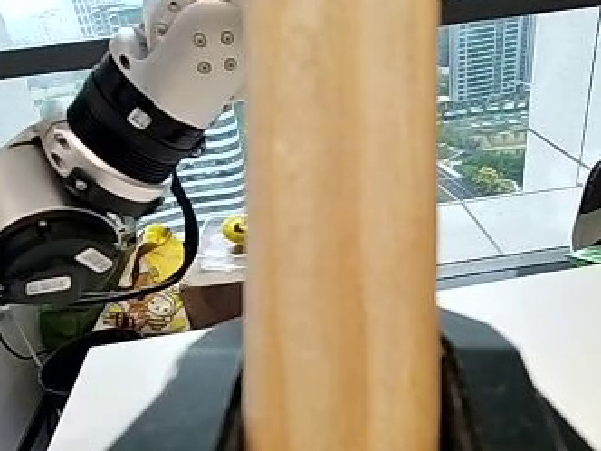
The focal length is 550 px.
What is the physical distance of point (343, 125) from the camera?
69mm

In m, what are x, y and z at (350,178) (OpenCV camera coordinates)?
(0.006, -0.006, 0.067)

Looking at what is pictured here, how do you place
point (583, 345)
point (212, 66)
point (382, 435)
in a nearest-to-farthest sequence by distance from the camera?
1. point (382, 435)
2. point (212, 66)
3. point (583, 345)

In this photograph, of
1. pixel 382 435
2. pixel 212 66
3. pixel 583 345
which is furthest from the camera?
pixel 583 345

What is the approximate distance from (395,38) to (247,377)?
0.149 feet

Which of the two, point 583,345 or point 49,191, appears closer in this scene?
point 49,191

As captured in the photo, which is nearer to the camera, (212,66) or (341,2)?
(341,2)

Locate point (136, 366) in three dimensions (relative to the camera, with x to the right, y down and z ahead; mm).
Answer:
(-180, 156, 610)

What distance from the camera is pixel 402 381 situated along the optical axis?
2.45 inches

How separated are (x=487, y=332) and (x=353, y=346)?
0.02 meters

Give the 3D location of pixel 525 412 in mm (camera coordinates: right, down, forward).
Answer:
(26, 21, 59)

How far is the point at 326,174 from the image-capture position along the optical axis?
0.07 m

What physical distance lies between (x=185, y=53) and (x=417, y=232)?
24.7 cm

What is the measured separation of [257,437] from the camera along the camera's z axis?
0.209ft

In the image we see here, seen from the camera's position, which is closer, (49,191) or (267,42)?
(267,42)

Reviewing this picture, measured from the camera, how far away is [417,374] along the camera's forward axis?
0.206 feet

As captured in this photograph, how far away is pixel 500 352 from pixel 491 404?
0.01 metres

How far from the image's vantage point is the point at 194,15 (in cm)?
27.9

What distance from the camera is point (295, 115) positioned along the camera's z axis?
0.07 m

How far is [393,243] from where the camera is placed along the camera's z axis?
0.215 feet

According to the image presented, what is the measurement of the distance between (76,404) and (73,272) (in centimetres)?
30.1

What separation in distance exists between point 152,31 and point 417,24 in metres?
0.24

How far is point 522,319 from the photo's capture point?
593 millimetres
